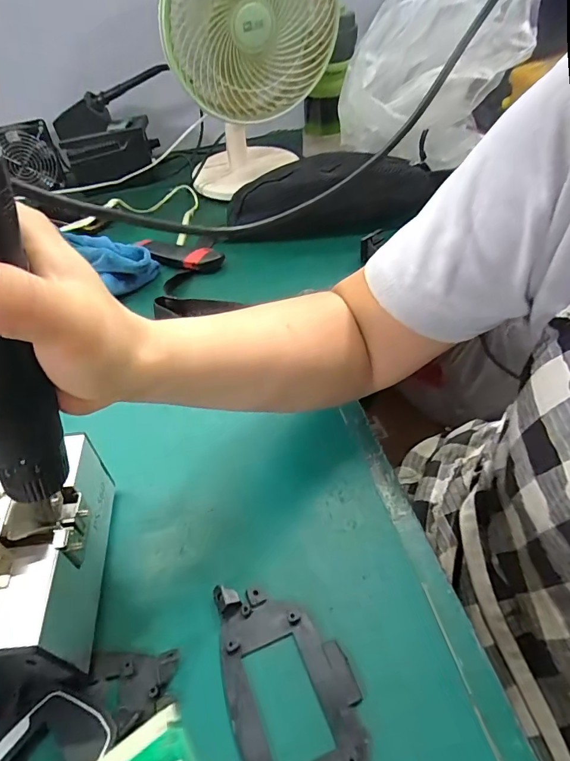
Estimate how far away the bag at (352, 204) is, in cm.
59.9
